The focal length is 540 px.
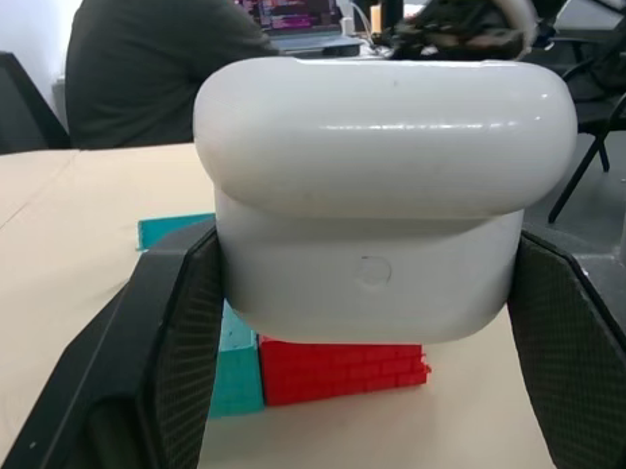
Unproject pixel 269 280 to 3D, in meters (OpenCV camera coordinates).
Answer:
(-0.007, 0.008, 0.089)

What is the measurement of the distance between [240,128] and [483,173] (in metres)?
0.034

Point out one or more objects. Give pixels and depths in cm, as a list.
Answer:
- person (155, 39): 89.9 cm

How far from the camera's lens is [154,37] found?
0.898 meters

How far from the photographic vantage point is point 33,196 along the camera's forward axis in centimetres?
50.5

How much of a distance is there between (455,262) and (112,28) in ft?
3.159

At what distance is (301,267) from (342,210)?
14 mm

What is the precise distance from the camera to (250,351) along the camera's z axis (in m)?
0.225

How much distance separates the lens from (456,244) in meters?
0.082

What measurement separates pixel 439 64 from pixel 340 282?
0.122 ft

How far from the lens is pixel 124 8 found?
0.894m

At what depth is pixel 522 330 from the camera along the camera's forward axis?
89 millimetres

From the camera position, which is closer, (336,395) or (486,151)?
(486,151)

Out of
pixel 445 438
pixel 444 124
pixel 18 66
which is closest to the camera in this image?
pixel 444 124

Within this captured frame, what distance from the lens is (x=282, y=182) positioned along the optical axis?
7.5 cm

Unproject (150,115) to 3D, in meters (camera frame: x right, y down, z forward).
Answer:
(-0.286, -0.211, 0.931)

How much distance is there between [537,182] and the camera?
74mm

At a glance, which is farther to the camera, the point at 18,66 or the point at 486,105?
the point at 18,66
